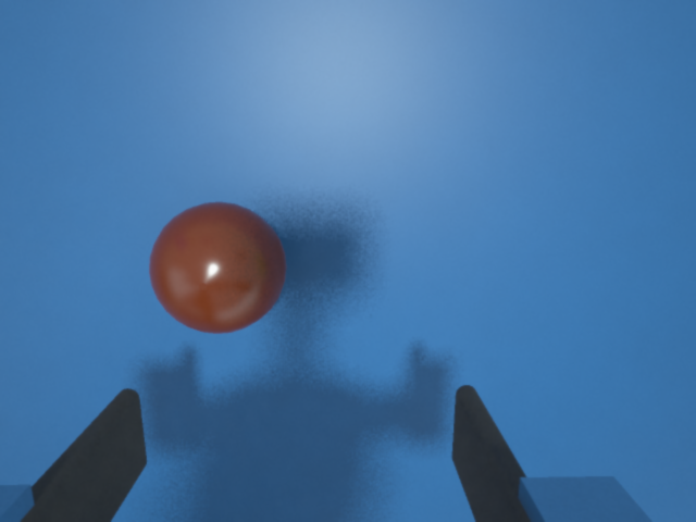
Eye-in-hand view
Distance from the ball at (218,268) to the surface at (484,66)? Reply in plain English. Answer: The estimated distance from the ball at (218,268) to the surface at (484,66) is 10.6cm.
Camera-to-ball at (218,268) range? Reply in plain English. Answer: The ball at (218,268) appears at a camera distance of 11.8cm.
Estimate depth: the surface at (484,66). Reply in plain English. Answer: The surface at (484,66) lies at roughly 14.6cm from the camera.
